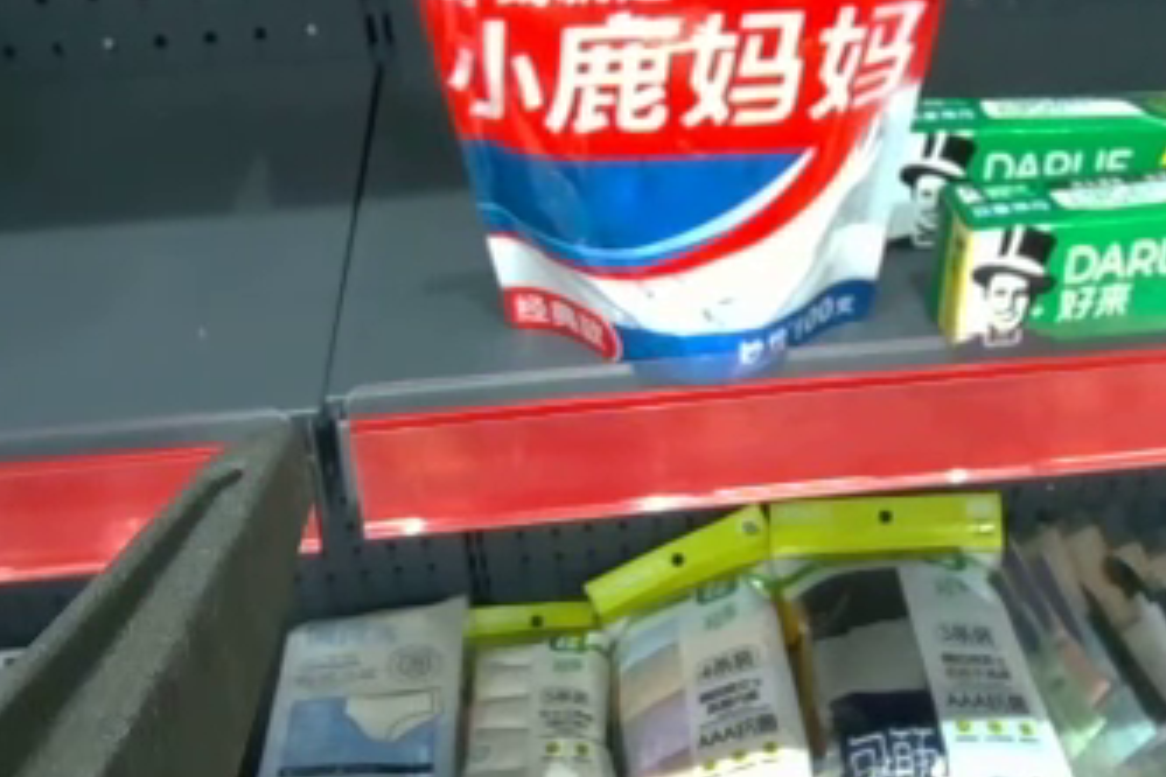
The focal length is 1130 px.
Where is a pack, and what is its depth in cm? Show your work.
Position in the image: (684, 610)
Edge pixels: (617, 704), (789, 673)
Span in the image = sqrt((789 - 617)**2 + (704 - 673)**2) = 175 px
Physical span ~ 12.6 cm
Distance = focal length * physical span / span in the image = 1130 * 12.6 / 175 = 81.4 cm
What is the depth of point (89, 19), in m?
0.56
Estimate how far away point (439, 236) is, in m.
0.46
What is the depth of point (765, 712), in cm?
80.4
